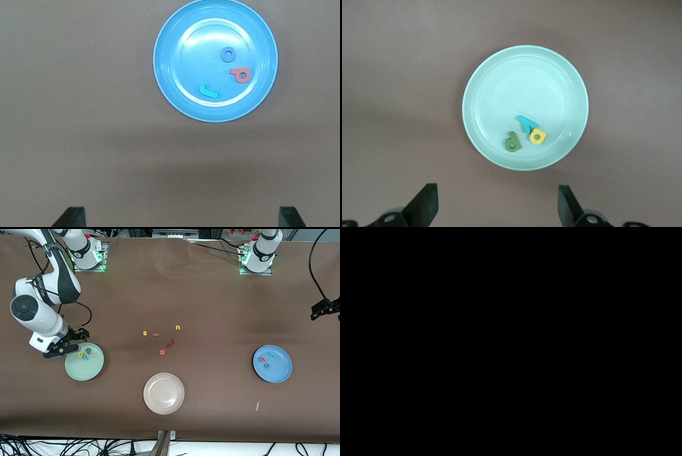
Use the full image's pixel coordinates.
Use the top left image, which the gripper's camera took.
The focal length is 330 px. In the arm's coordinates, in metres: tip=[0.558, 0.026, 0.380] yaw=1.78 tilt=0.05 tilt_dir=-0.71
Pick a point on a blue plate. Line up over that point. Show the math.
Blue plate: at (177, 35)
Spot straight below the gripper: (206, 100)
Offset right in the image ≈ -0.045 m
Offset up in the image ≈ 0.107 m
Image right, in the arm's axes = (cos(yaw), sin(yaw)) = (cos(1.78), sin(1.78)) = (-0.208, 0.978)
Image up, in the arm's axes = (-sin(yaw), cos(yaw)) = (-0.978, -0.208)
Move = offset right × image right + offset up × image up = -0.045 × (-0.208, 0.978) + 0.107 × (-0.978, -0.208) = (-0.095, -0.066) m
New position = tip + move = (0.558, 0.026) + (-0.095, -0.066) = (0.463, -0.040) m
Length of the move = √((-0.095)² + (-0.066)²) = 0.116 m
Lined up already (within 0.02 m)? 0.116 ≥ 0.02, so no
